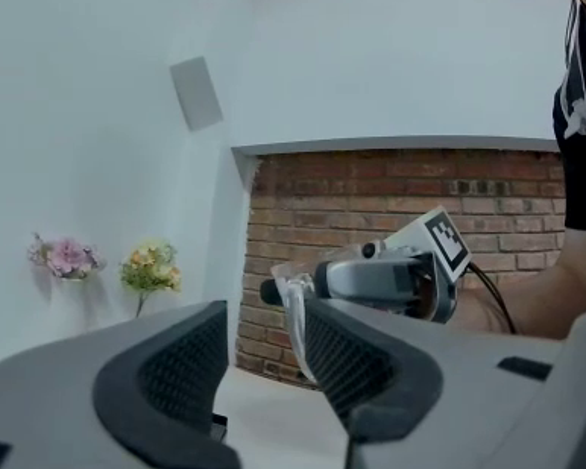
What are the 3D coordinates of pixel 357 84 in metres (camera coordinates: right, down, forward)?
(0.208, -0.447, 0.596)

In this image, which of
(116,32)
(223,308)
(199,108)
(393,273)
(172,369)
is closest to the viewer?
(172,369)

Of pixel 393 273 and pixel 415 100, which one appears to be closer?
pixel 393 273

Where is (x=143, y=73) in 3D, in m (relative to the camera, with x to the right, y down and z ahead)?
(-0.419, -0.446, 0.464)

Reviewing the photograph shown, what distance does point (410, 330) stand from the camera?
3.36 inches

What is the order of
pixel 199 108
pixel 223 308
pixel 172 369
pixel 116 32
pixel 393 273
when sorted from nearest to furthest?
1. pixel 172 369
2. pixel 223 308
3. pixel 393 273
4. pixel 116 32
5. pixel 199 108

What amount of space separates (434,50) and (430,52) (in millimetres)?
19

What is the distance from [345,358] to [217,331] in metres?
0.058

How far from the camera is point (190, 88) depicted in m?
0.581

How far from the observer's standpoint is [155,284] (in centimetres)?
49.4

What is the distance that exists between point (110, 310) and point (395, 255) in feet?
2.086

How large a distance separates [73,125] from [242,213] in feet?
1.888

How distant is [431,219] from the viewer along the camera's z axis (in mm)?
201

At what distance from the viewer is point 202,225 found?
64.3cm

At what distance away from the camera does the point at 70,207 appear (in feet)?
1.175

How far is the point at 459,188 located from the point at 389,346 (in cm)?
77.4

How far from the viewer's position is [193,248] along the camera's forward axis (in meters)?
0.646

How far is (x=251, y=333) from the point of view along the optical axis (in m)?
0.792

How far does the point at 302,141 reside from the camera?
636mm

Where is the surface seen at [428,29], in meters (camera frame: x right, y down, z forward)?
(0.489, -0.664, 0.538)

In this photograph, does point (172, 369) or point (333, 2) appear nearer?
point (172, 369)

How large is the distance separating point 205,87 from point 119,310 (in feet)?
2.262

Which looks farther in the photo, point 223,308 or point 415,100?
point 415,100
